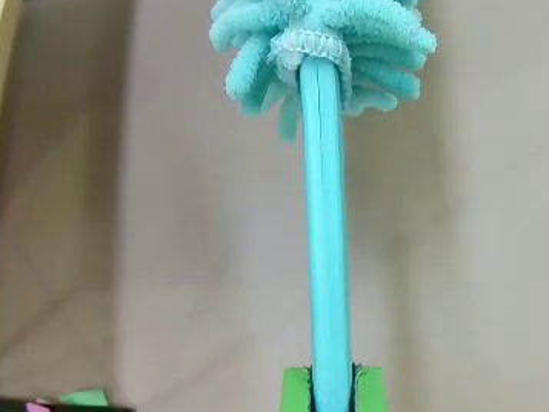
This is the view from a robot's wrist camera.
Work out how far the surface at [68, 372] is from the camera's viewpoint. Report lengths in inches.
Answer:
15.3 in
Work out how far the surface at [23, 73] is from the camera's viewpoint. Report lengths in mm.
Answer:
483 mm
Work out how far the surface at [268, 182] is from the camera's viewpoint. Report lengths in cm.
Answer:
37.6 cm
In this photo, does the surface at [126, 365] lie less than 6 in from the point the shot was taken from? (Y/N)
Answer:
N
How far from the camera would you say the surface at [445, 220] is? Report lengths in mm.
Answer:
335 mm
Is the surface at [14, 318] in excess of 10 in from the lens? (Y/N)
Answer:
Y
